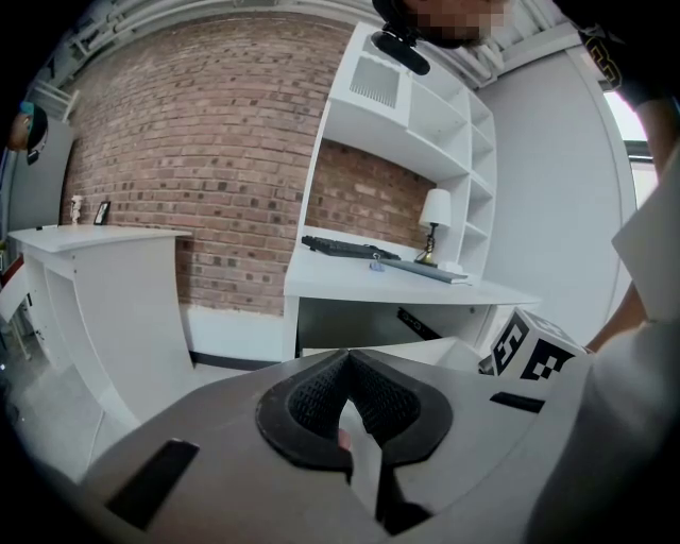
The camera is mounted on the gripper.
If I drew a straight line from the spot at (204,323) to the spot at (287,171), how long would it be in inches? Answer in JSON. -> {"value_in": 35.3}
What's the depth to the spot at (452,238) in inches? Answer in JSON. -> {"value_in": 27.6}
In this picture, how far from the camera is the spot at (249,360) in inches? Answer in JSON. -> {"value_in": 30.2}
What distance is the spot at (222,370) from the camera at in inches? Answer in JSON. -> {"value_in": 28.0}
